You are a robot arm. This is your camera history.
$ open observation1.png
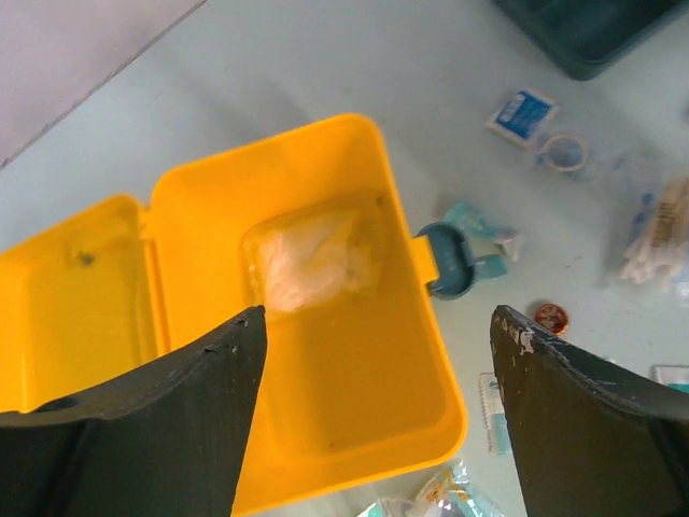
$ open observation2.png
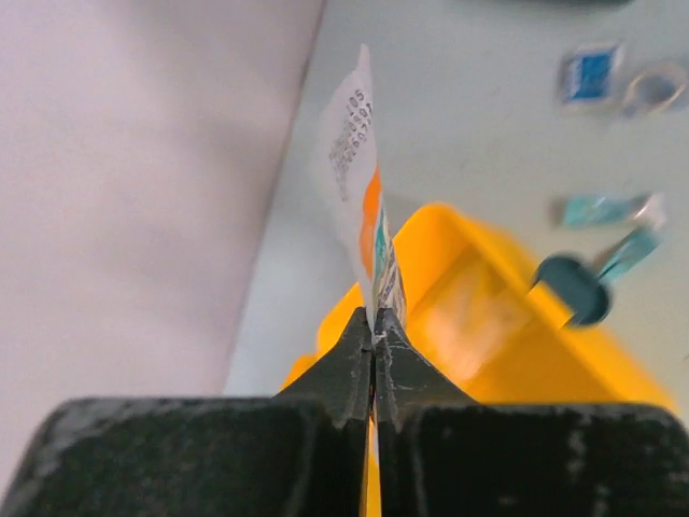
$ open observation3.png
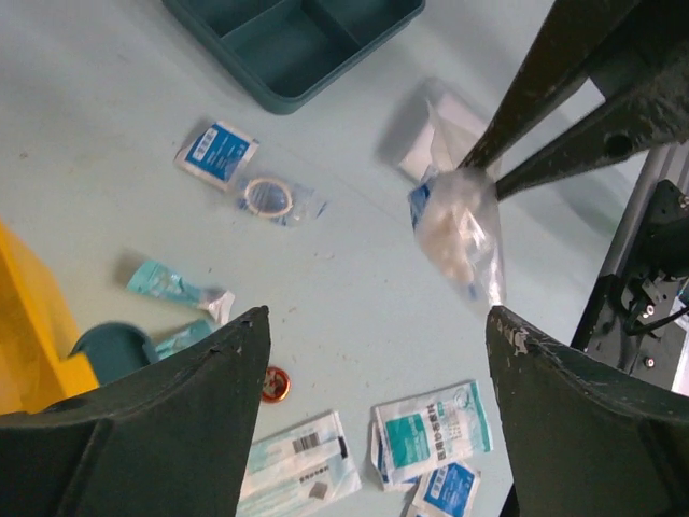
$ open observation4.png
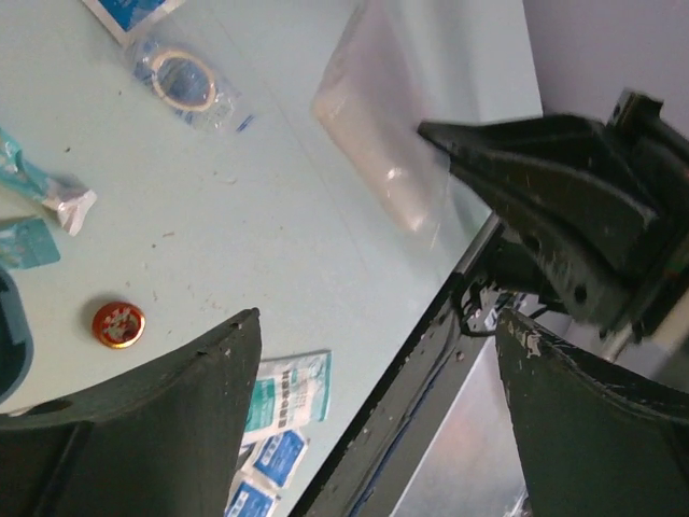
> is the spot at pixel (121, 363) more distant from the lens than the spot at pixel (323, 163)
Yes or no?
No
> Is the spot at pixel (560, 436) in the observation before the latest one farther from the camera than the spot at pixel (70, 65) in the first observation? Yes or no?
No
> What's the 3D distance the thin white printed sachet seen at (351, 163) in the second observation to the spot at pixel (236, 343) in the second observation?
54.6 centimeters
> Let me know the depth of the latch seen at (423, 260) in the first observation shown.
26.6 centimeters
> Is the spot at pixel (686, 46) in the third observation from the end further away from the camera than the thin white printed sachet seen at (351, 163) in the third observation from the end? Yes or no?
Yes
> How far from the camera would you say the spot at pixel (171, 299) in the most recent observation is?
29.1 centimeters
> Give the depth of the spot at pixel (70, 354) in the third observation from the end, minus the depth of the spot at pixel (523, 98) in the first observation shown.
9.1 centimeters
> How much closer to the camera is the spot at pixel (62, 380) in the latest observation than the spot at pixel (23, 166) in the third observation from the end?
15.9 centimeters
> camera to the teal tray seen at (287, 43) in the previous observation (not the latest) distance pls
41.9 centimeters
